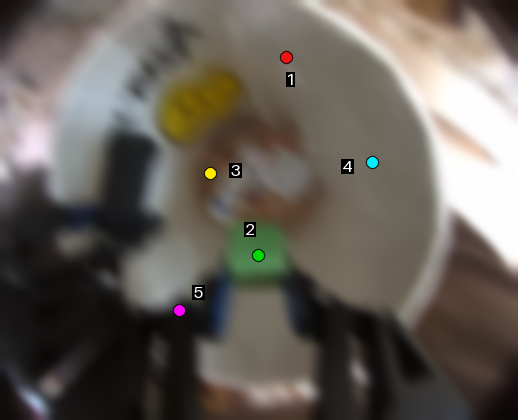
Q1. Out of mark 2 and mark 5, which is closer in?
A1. mark 5

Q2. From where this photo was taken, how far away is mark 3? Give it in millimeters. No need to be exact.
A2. 315

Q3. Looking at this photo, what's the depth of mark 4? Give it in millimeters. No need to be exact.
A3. 86

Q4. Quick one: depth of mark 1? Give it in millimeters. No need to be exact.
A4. 75

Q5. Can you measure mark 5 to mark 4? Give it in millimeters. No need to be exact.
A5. 112

